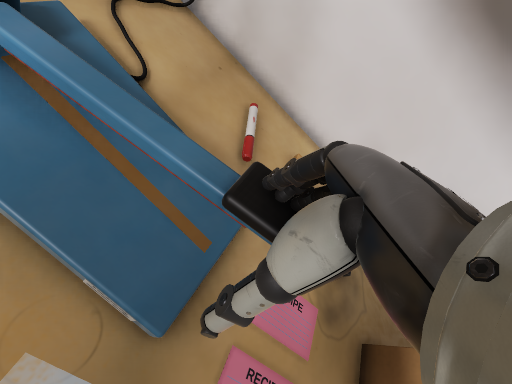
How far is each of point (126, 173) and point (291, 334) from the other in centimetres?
30.9

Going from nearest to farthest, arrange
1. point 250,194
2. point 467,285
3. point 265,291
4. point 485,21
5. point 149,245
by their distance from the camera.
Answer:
point 467,285 < point 265,291 < point 250,194 < point 149,245 < point 485,21

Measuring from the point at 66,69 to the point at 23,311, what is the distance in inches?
8.09

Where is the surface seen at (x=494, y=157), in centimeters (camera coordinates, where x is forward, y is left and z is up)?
(48.8, -47.2, 6.8)

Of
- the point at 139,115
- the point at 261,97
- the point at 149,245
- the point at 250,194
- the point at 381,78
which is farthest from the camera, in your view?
the point at 261,97

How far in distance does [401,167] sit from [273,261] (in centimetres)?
5.3

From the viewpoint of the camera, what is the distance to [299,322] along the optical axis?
0.372m

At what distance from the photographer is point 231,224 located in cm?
33.0

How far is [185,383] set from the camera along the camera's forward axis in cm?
25.7

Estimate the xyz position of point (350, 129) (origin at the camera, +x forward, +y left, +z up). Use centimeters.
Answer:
(55.6, -21.3, 14.1)

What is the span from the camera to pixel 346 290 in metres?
0.469

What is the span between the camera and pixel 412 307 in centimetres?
5.1

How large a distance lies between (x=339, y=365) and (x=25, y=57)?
0.539 m

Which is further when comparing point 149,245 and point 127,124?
point 149,245

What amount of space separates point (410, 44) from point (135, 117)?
1.503 ft

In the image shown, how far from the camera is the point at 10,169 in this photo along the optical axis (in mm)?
212

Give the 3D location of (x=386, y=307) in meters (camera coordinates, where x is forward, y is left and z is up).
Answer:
(0.059, -0.031, -0.028)

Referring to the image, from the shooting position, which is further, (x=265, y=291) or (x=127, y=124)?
(x=127, y=124)

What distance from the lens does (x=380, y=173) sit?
76 mm

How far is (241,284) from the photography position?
104 mm

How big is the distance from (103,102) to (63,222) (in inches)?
4.44

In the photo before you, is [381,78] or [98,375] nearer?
[98,375]

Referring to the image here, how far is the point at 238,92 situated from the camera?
495 mm
